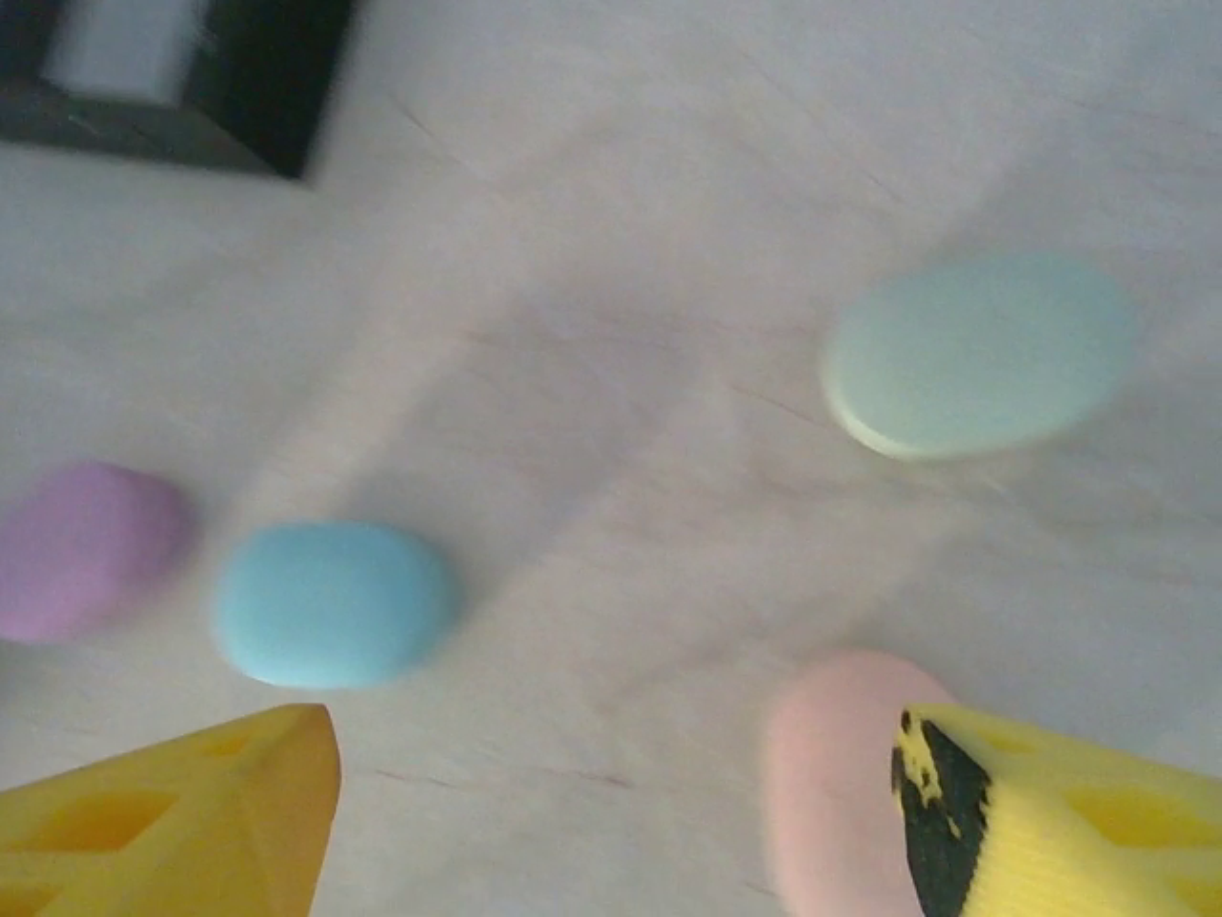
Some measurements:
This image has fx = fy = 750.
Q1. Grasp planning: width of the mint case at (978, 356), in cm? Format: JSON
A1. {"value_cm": 4.1}

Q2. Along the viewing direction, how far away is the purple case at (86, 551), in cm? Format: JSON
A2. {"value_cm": 20.2}

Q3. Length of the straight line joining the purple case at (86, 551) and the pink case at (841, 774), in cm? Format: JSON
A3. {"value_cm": 19.9}

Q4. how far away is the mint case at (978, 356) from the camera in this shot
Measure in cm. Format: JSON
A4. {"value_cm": 15.5}

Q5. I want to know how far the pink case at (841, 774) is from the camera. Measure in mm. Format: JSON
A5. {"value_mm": 150}

